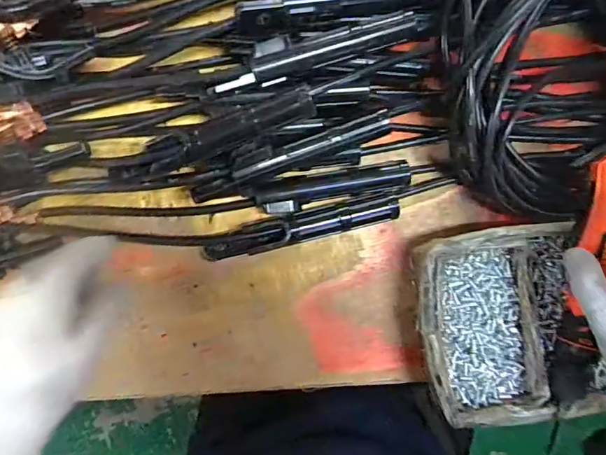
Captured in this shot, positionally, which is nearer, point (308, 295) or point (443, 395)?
point (443, 395)

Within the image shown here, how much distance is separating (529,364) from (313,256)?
236 millimetres

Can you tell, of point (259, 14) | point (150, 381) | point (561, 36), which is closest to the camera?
point (259, 14)

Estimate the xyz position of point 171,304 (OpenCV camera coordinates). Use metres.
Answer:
(-0.127, 0.074, 0.453)

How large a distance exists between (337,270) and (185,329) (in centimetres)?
16.1

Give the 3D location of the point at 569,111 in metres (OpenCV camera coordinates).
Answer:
(0.280, -0.122, 0.491)

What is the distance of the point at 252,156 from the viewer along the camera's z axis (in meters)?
0.41

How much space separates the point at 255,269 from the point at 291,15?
0.769 ft

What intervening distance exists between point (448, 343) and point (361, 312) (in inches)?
3.48

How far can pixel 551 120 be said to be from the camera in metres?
0.50

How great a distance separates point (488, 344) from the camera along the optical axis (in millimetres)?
459

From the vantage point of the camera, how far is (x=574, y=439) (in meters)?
0.44

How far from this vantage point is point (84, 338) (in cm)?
32.2

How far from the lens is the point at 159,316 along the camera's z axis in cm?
45.1

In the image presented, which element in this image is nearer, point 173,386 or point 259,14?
point 259,14

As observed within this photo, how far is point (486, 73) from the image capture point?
41.5 cm

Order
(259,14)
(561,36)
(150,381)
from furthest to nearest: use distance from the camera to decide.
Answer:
(561,36), (150,381), (259,14)

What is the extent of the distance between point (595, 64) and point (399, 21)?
272 millimetres

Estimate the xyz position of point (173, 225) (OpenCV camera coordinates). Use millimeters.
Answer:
(-126, -2, 454)

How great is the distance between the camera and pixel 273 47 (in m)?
0.39

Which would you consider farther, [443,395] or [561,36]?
[561,36]

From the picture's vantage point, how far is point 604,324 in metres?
0.37

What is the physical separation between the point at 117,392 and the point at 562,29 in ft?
2.00
